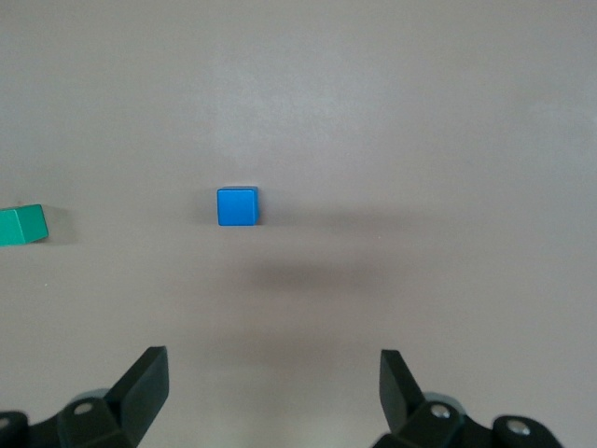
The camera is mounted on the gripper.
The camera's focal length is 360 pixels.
1. Point to the blue cube, then give the depth in cm. If something is missing from the image, reply "not visible".
column 239, row 206, 49 centimetres
2. Is there a green cube in view?
Yes
